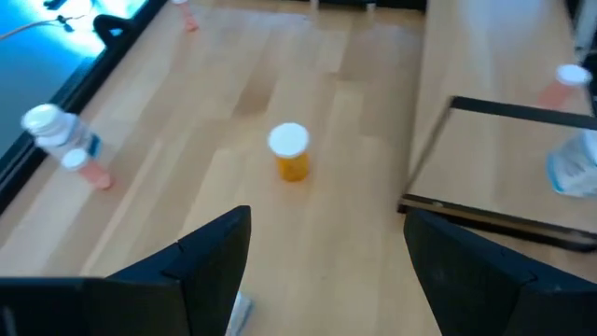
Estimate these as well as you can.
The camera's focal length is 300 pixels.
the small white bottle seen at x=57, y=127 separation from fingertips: 39.9 centimetres
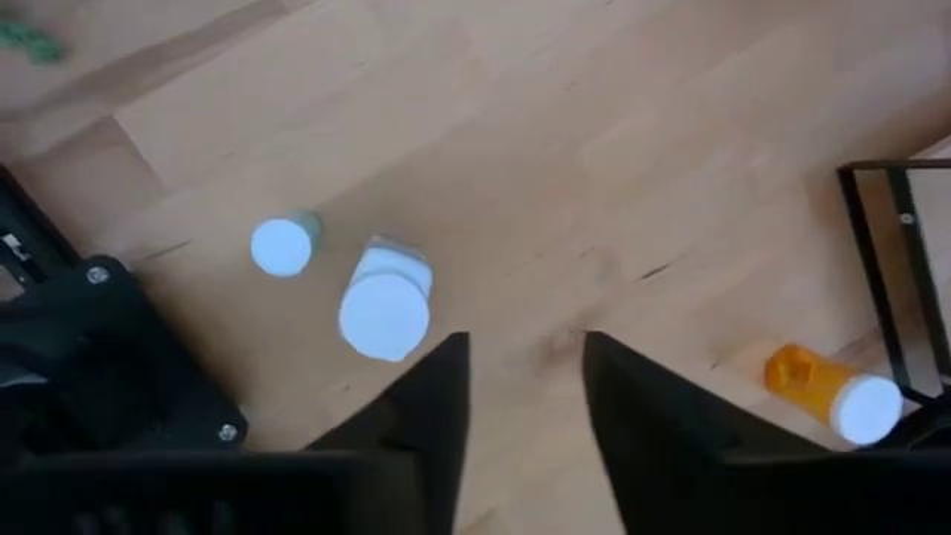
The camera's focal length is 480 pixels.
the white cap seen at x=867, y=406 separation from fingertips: 30.3 centimetres
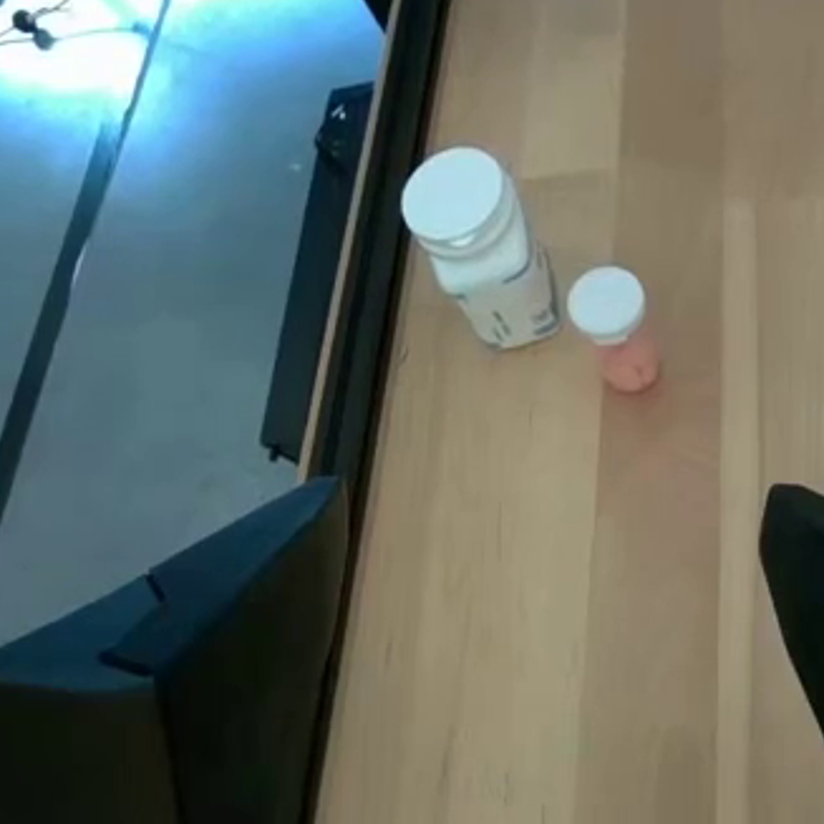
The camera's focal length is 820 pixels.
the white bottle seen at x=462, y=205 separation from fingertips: 19.7 centimetres
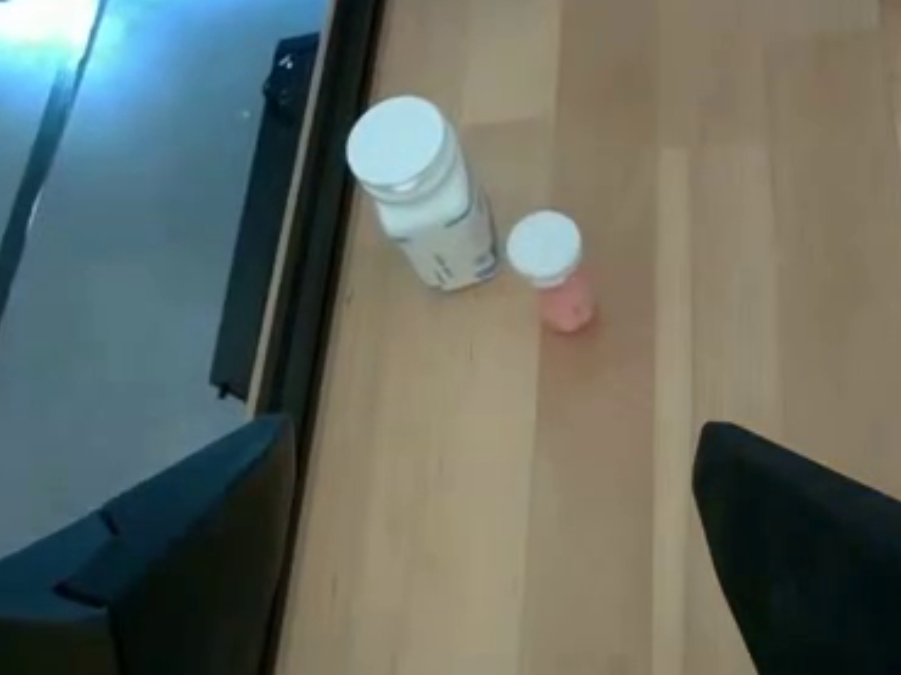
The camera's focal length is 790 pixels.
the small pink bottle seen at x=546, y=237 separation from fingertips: 18.2 centimetres
